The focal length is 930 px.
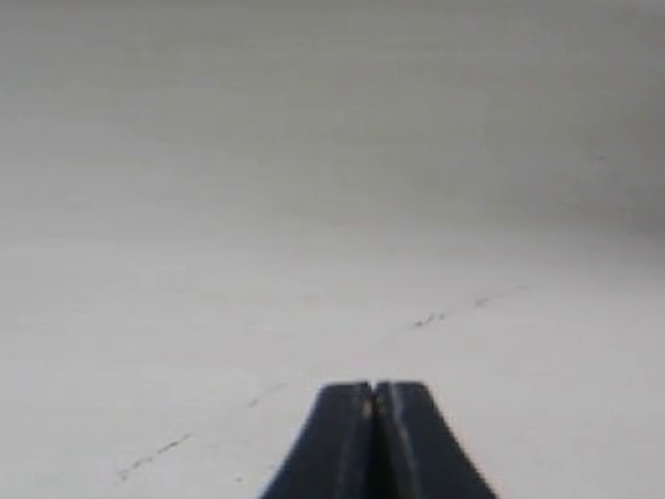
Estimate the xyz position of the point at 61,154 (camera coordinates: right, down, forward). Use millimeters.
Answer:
(-141, -50, 491)

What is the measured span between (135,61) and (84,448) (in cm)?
30.5

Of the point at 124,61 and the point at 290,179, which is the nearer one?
the point at 290,179

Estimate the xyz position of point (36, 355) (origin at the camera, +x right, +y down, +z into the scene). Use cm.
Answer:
(-11.5, 4.1, 37.2)

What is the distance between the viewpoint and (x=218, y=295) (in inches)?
15.61

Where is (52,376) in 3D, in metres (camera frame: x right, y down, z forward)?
(-0.106, 0.048, 0.363)

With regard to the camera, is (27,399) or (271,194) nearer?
(27,399)

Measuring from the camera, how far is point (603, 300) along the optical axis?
382 millimetres

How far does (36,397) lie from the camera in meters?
0.35

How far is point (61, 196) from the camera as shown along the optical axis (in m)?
0.46

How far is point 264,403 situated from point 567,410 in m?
0.11

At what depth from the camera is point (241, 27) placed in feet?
1.99

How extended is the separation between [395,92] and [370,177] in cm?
8.9

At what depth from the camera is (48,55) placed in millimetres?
583

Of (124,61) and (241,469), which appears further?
(124,61)

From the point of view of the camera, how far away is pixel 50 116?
0.52 meters

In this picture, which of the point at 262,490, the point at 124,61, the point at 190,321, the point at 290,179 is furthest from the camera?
the point at 124,61

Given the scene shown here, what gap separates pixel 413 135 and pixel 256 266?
5.16 inches

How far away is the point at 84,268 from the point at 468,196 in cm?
18.0

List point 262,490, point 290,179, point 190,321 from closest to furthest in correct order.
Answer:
point 262,490 → point 190,321 → point 290,179

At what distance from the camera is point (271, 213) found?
44.2 cm

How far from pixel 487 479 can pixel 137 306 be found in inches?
6.42

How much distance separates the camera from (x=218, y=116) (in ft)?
1.70
